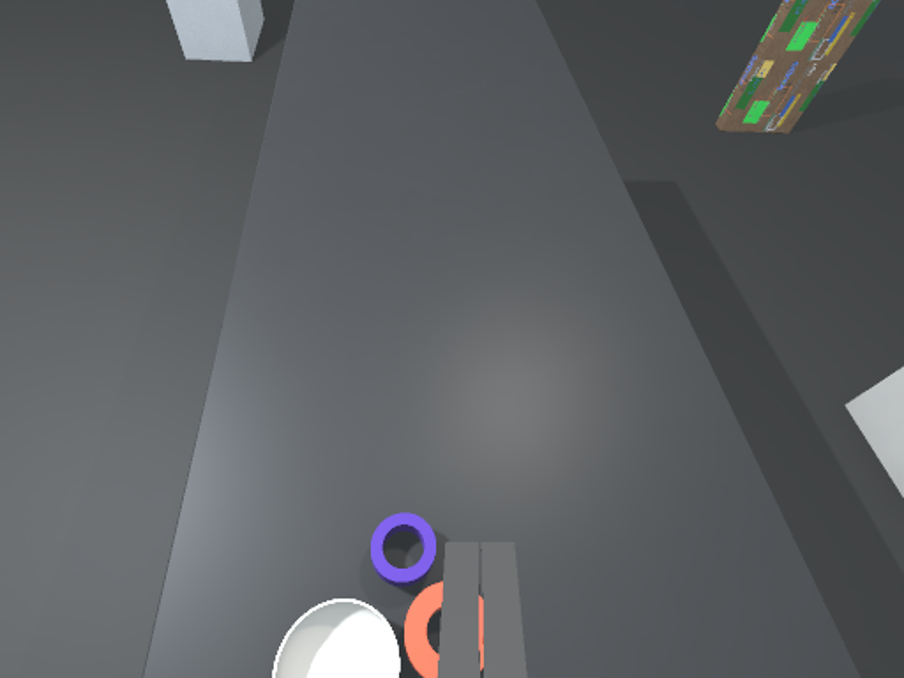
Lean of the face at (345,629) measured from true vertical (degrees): 68 degrees
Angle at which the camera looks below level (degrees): 53 degrees
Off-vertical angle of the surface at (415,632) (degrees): 90 degrees
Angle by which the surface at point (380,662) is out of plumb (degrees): 61 degrees
